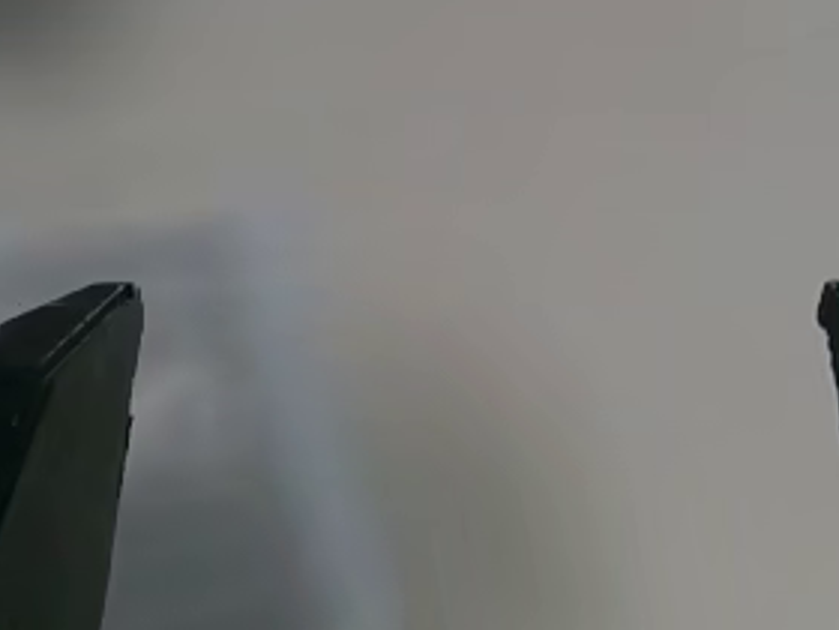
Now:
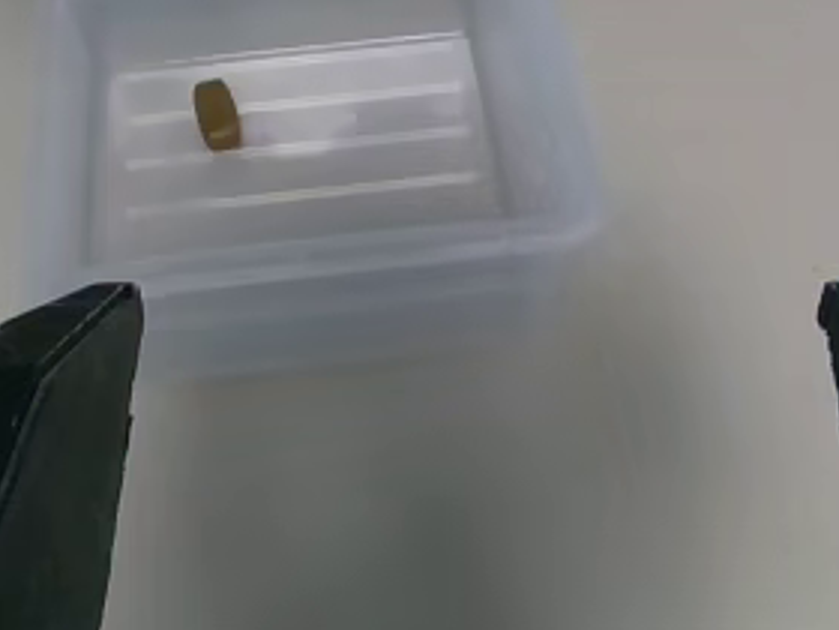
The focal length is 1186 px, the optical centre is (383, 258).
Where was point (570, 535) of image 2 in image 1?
out of view
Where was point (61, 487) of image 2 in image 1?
on the gripper
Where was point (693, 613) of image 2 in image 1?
out of view
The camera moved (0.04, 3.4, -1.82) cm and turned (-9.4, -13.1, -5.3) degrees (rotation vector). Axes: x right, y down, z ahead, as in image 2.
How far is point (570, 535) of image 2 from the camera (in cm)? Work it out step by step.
Same point in image 1: out of view, so can't triangulate
Depth ≈ 21.5 cm
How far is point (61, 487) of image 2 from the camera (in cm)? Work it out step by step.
Same point in image 1: it moves with the camera, so can't triangulate
Depth ≈ 9.7 cm
